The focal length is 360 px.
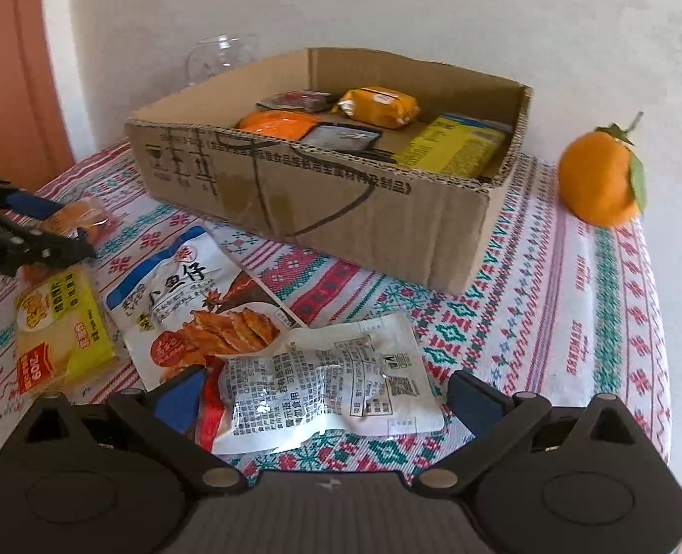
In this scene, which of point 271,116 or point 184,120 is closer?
point 184,120

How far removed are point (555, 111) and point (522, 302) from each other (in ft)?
0.800

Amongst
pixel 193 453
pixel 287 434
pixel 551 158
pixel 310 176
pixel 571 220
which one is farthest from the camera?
pixel 551 158

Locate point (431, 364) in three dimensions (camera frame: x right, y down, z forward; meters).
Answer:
(0.041, 0.040, 0.160)

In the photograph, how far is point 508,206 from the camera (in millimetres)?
269

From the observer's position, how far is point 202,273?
0.603 ft

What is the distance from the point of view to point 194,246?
193 mm

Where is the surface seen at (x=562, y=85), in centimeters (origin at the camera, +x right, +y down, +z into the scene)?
(22.2, -19.3, 28.3)

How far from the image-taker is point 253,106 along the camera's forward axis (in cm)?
33.5

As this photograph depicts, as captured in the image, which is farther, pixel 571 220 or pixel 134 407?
pixel 571 220

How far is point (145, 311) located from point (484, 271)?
19.4 centimetres

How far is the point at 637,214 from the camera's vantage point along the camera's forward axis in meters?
0.232

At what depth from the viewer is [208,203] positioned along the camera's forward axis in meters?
0.227

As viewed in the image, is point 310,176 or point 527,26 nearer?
point 310,176

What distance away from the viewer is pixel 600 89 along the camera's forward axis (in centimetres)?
26.1

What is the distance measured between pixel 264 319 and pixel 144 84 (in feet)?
2.161

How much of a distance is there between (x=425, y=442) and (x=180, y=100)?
0.291 meters

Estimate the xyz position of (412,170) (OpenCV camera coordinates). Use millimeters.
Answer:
(30, -45, 149)

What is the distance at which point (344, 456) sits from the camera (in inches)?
5.13

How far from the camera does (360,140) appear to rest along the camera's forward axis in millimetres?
268

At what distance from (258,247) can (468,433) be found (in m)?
0.157

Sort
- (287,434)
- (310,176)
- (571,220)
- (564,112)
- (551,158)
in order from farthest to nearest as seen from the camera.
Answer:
1. (551,158)
2. (564,112)
3. (571,220)
4. (310,176)
5. (287,434)

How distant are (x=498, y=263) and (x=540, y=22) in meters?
0.260
